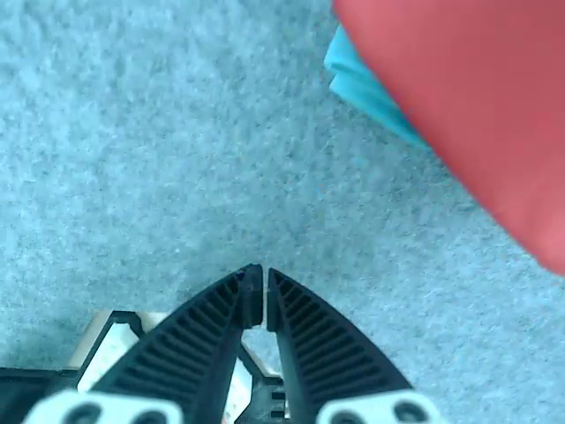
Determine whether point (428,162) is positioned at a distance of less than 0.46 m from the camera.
yes
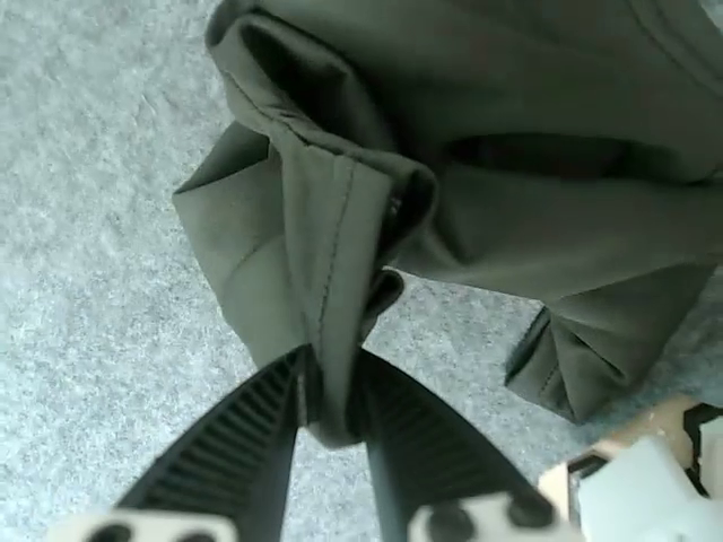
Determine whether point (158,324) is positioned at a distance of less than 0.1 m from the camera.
no
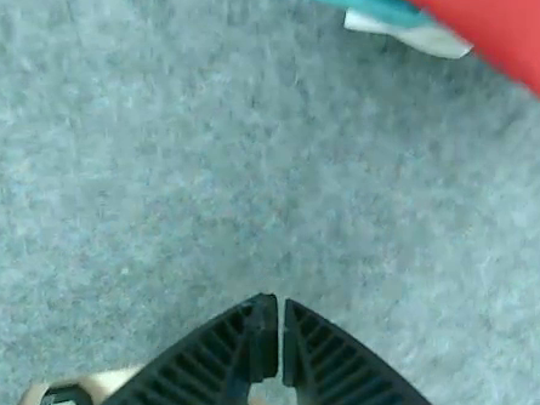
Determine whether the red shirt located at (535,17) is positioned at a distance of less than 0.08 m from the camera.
no
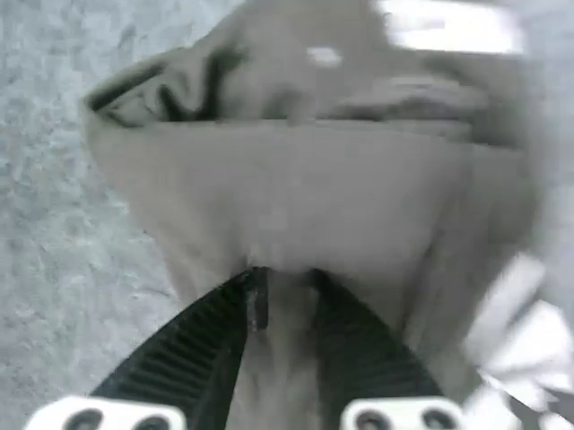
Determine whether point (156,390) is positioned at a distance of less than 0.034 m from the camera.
no
